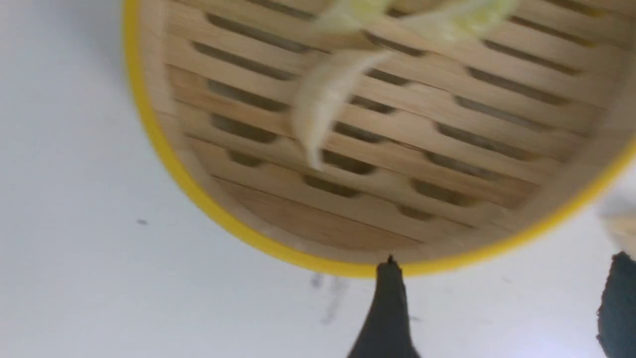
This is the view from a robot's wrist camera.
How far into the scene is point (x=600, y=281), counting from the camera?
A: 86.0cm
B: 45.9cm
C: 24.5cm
C

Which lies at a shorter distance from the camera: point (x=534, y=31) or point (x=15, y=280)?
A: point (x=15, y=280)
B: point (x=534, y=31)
B

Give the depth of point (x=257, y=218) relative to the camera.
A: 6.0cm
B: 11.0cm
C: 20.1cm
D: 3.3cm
C

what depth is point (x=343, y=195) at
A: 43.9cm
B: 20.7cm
B

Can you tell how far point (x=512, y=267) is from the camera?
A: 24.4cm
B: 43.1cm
A

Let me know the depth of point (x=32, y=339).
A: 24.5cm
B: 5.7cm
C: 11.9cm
A

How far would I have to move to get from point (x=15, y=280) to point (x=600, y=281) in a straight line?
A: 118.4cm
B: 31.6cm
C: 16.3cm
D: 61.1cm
B

